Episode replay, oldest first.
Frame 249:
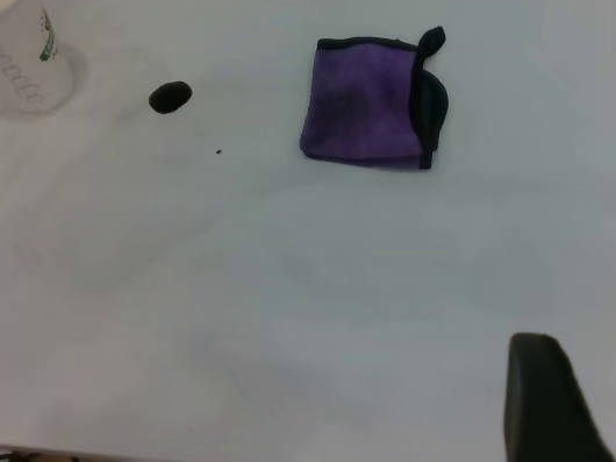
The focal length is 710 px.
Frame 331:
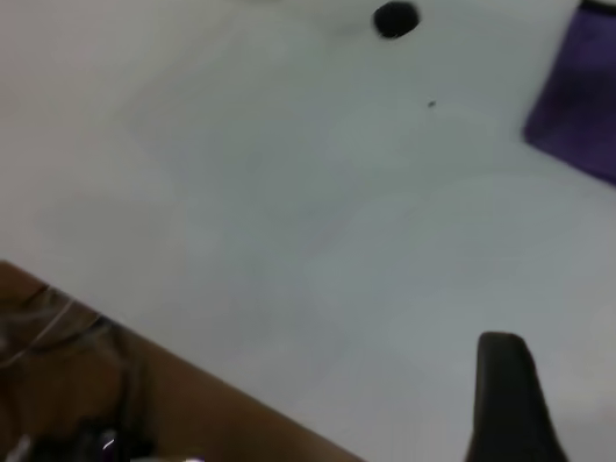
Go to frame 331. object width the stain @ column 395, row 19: 3.6 cm
